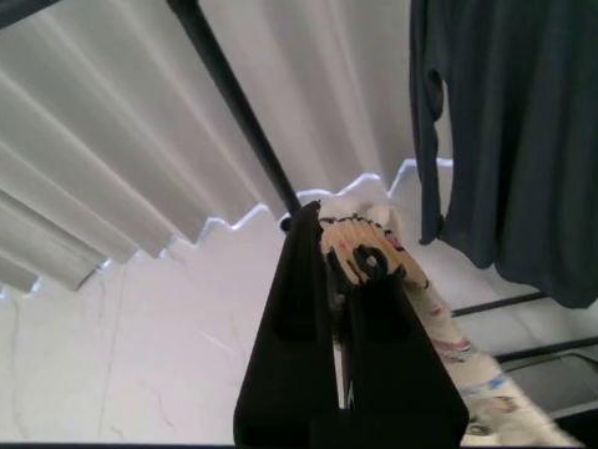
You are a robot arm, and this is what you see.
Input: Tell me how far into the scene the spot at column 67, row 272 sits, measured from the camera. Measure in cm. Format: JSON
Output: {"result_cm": 160.3}
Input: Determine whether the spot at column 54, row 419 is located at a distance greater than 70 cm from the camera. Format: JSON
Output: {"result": true}
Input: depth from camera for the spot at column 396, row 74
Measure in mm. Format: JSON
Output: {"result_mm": 1110}
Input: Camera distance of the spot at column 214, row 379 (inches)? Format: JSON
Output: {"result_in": 50.1}
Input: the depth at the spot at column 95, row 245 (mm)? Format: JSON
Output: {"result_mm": 1516}
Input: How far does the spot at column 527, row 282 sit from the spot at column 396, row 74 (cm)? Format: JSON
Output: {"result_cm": 63.4}
